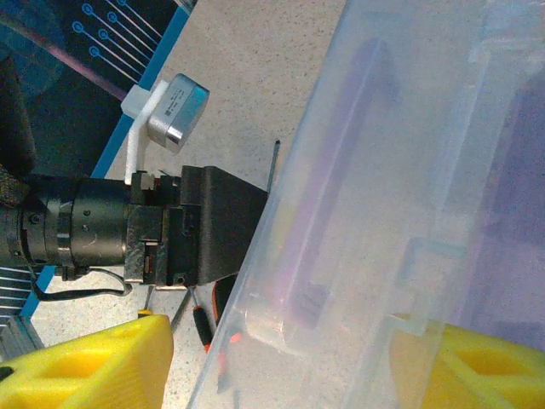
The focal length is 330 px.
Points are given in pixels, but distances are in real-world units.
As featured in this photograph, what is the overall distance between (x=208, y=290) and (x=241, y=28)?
0.411m

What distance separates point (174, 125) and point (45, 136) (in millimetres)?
529

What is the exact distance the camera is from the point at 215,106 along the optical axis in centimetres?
50.1

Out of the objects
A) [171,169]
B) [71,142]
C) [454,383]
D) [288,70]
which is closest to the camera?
[454,383]

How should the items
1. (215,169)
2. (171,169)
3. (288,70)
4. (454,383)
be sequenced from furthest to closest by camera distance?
(171,169), (288,70), (215,169), (454,383)

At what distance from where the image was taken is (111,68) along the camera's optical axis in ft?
2.106

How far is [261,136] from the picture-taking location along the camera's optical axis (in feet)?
1.405

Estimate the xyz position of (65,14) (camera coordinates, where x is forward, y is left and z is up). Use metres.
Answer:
(0.563, 0.356, 0.331)

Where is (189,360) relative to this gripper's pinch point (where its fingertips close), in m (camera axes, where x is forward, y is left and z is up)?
(0.281, 0.097, -0.138)

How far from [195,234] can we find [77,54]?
0.605 m

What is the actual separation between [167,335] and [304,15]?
483mm

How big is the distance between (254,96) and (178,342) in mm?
332

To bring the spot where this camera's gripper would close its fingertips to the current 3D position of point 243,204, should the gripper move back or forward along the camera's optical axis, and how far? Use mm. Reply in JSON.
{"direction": "forward", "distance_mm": 78}

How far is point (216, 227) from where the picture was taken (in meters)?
0.165

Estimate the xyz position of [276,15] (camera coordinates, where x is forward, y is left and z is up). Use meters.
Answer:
(0.494, -0.004, 0.287)

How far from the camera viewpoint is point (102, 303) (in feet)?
1.621

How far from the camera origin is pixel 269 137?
0.421m

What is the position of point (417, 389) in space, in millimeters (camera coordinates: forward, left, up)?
(74, -32, -41)

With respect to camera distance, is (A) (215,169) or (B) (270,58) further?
(B) (270,58)

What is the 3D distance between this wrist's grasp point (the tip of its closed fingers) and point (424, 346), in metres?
0.038

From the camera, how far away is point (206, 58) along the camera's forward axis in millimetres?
559

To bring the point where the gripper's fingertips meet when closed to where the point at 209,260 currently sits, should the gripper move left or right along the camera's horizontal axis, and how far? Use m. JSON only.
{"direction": "left", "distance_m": 0.033}

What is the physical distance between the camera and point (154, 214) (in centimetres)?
17.0

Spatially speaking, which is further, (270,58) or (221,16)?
(221,16)

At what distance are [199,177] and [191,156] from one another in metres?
0.343

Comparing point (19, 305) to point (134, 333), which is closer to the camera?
point (134, 333)

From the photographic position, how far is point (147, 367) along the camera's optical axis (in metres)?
0.077
